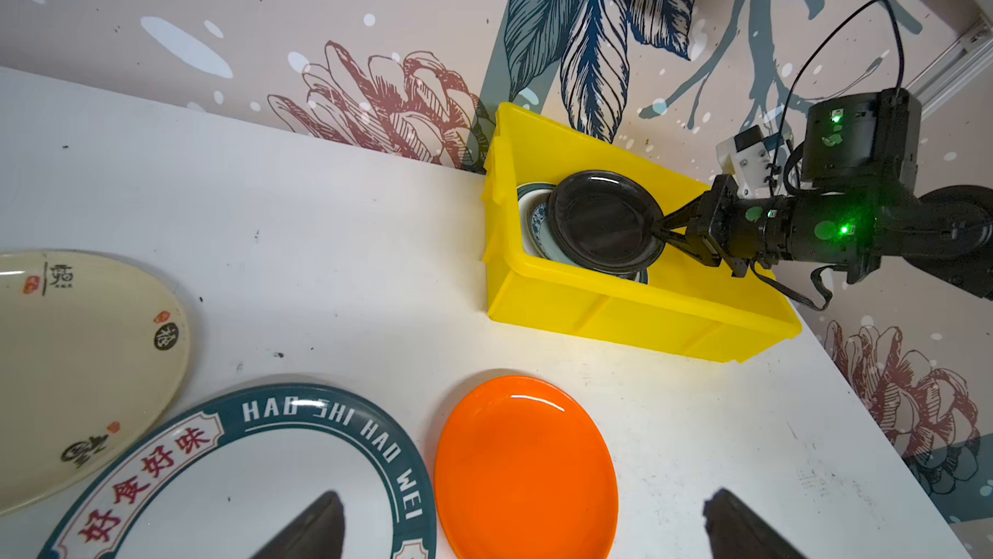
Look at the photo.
the cream plate at (93, 324) lateral offset from jaws: Left by 0.271 m
the yellow plastic bin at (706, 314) lateral offset from jaws: Right by 0.184 m
the orange plate at (523, 465) distance from fingertips: 0.215 m
the cream plate at (93, 324) depth: 0.232 m
end effector to the yellow plastic bin axial: 0.260 m
